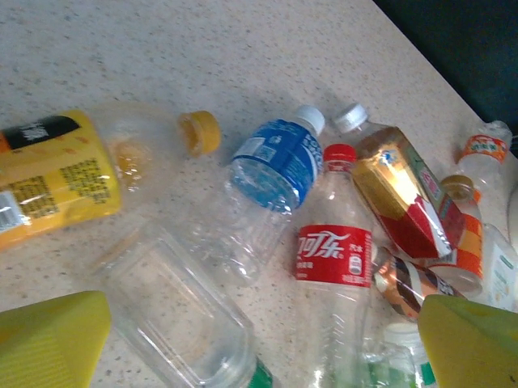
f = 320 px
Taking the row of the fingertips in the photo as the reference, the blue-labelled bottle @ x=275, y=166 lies above it.
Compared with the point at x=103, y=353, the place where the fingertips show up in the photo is higher.
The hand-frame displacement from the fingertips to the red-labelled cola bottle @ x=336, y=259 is 2.2 inches right, 3.2 inches down and 5.0 inches forward.
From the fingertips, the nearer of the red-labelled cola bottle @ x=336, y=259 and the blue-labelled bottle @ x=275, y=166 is the blue-labelled bottle.
